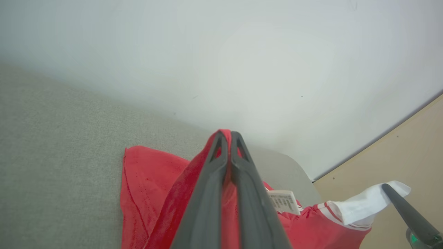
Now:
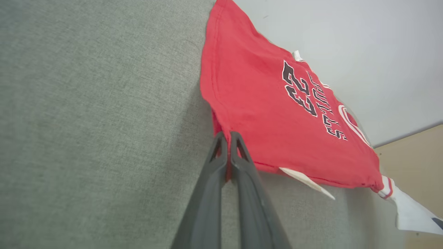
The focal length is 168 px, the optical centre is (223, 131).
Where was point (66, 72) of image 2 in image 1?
out of view
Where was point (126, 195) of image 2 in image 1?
out of view
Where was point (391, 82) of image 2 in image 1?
[315, 133]
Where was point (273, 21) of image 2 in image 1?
[201, 106]
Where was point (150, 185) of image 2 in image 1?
out of view
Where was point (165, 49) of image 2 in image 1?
out of view
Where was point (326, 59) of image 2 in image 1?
[257, 127]
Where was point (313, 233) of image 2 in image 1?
out of view
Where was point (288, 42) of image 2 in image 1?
[219, 119]
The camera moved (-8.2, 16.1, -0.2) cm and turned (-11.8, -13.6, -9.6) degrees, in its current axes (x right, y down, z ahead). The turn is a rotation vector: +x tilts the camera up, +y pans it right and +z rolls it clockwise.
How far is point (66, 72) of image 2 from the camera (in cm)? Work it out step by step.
Match in image 1: out of view, so can't triangulate
Depth ≈ 11.3 cm
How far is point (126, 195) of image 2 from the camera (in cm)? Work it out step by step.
Match in image 1: out of view, so can't triangulate
Depth ≈ 11.1 cm
